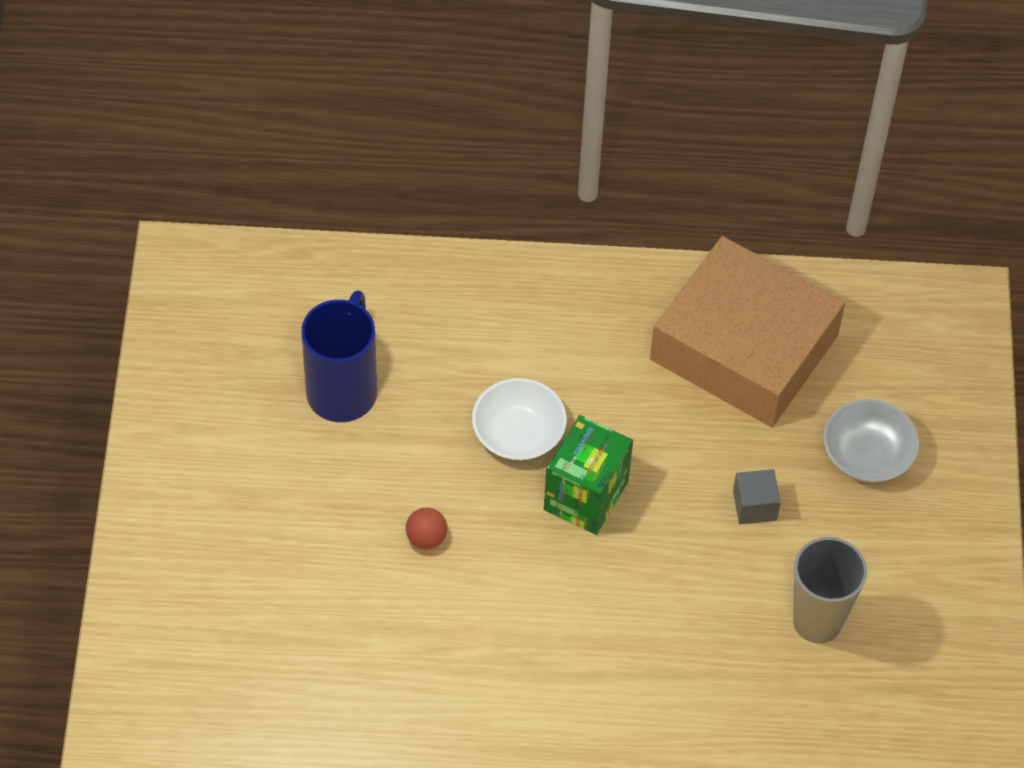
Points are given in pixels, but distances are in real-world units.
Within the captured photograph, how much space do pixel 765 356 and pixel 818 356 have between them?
7.7 centimetres

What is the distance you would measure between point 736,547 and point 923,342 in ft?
1.00

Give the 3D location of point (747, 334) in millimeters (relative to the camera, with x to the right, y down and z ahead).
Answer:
(229, -48, 2756)

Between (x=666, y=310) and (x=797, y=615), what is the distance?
339mm

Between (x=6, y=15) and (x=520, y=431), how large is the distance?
1682 mm

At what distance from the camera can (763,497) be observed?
2690 millimetres

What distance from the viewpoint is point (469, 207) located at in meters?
3.99

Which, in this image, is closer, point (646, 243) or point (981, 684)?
point (981, 684)

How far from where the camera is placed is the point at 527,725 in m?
2.60

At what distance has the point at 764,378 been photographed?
2730 millimetres

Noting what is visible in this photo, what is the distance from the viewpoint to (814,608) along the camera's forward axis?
8.469 ft

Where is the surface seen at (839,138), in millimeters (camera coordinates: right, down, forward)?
(469, -352, 4067)

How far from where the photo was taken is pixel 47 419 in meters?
3.79

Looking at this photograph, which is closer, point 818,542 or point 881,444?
point 818,542

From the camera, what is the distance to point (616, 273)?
286.5cm

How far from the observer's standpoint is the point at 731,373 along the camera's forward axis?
8.992 feet

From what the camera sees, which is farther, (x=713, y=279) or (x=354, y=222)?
(x=354, y=222)

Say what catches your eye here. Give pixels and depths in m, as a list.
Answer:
- cube (756, 496): 2.691 m
- bowl (871, 440): 2.764 m
